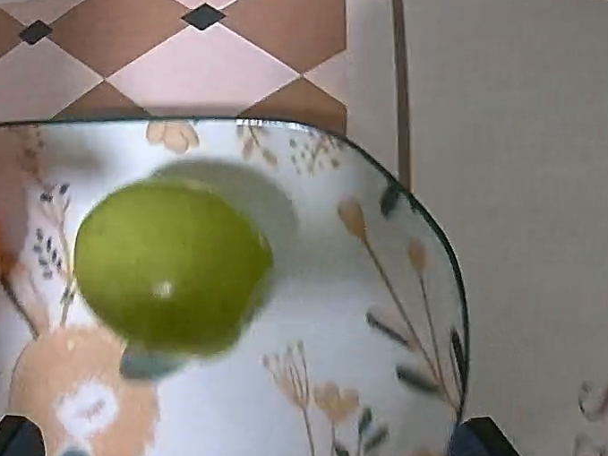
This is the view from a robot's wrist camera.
Which border of the frame, left or right, lies furthest from the green fruit seen at x=171, y=266?
right
If only the right half of the picture were kept, would the green fruit seen at x=171, y=266 be cropped out?
yes
